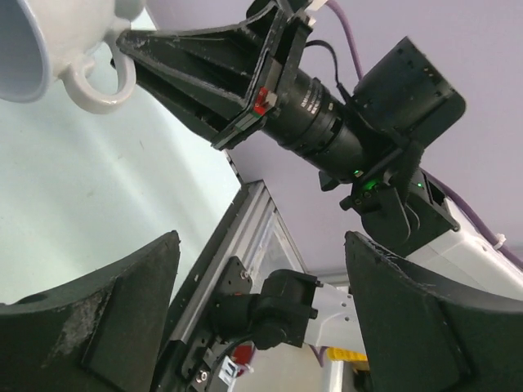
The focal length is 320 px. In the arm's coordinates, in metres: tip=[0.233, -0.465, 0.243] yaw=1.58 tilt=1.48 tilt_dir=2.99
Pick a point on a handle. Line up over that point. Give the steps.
Handle: at (93, 101)
Spot straight below the gripper: (7, 292)
Offset right in the image ≈ -0.061 m, after correcting for the viewing angle (in raw pixels, the point is right of the landing spot)
Offset up in the image ≈ 0.063 m
Image right, in the arm's axes = (cos(yaw), sin(yaw)) = (cos(1.58), sin(1.58)) = (-0.009, 1.000)
Image up, in the arm's axes = (-sin(yaw), cos(yaw)) = (-1.000, -0.009)
Move = offset right × image right + offset up × image up = -0.061 × (-0.009, 1.000) + 0.063 × (-1.000, -0.009) = (-0.062, -0.062) m
Goal = tip + move = (0.233, -0.465) + (-0.062, -0.062) = (0.171, -0.527) m
Length of the move = √((-0.062)² + (-0.062)²) = 0.088 m
Lined up before the move (within 0.02 m)? 0.088 ≥ 0.02, so no
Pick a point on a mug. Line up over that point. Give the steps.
Mug: at (50, 37)
Spot straight below the gripper: (7, 292)
Offset right in the image ≈ -0.092 m, after correcting for the viewing angle (in raw pixels, the point is right of the landing spot)
Offset up in the image ≈ 0.067 m
Image right, in the arm's axes = (cos(yaw), sin(yaw)) = (cos(1.58), sin(1.58)) = (-0.009, 1.000)
Image up, in the arm's axes = (-sin(yaw), cos(yaw)) = (-1.000, -0.009)
Move = offset right × image right + offset up × image up = -0.092 × (-0.009, 1.000) + 0.067 × (-1.000, -0.009) = (-0.066, -0.093) m
Goal = tip + move = (0.233, -0.465) + (-0.066, -0.093) = (0.167, -0.558) m
Length of the move = √((-0.066)² + (-0.093)²) = 0.114 m
Lined up before the move (within 0.02 m)? 0.114 ≥ 0.02, so no
